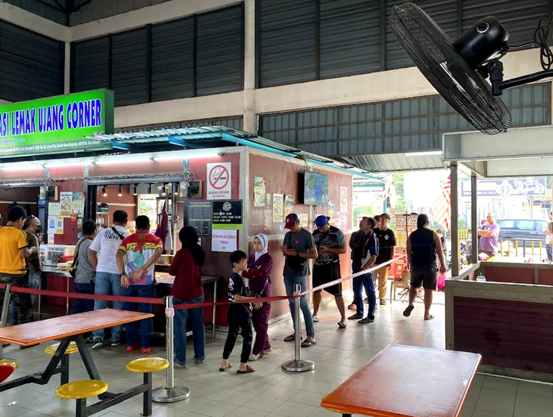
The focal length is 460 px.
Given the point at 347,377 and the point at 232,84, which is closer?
the point at 347,377

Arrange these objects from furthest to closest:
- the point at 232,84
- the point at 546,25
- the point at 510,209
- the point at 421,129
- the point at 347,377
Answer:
the point at 510,209 → the point at 232,84 → the point at 421,129 → the point at 347,377 → the point at 546,25

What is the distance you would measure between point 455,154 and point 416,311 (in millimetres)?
3829

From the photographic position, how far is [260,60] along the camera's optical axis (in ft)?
38.3

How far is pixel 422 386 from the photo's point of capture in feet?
8.69

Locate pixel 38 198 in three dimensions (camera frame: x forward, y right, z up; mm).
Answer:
(8570, -4339, 178)

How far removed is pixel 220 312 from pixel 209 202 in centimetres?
158

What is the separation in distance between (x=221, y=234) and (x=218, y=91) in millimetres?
6609

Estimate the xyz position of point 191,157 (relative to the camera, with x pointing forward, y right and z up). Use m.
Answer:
(6.84, -1.24, 0.75)

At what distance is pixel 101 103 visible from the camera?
7.64 meters

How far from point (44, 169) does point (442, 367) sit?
7.75 m

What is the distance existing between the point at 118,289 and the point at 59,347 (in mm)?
1798

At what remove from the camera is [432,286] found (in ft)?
23.5

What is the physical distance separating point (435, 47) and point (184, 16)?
1177 cm

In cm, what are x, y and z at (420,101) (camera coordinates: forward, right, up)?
(1005, 315, 234)

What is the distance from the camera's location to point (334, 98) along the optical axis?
35.3ft

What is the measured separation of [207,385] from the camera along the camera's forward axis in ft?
15.4

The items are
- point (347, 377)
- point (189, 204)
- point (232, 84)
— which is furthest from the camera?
point (232, 84)

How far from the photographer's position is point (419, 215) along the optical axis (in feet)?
23.4

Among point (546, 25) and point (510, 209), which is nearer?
point (546, 25)

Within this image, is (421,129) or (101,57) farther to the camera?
(101,57)

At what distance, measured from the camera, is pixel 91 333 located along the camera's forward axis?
647cm

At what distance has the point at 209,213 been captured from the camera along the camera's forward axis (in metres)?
6.72
